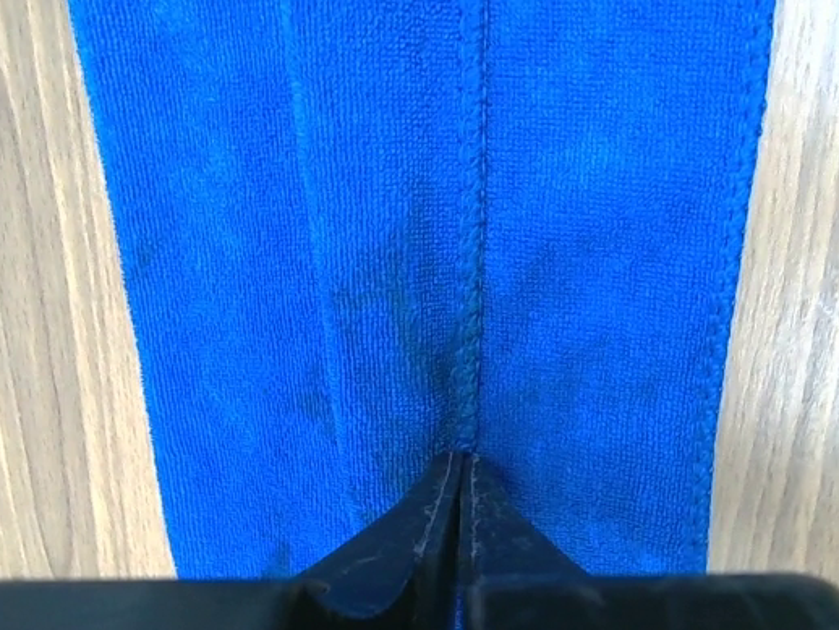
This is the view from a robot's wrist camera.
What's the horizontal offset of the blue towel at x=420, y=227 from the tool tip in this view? left: 0.008m
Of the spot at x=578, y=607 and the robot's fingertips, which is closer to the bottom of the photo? the spot at x=578, y=607
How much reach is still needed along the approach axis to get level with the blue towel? roughly 0.032m
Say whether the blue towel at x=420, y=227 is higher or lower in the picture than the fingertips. higher
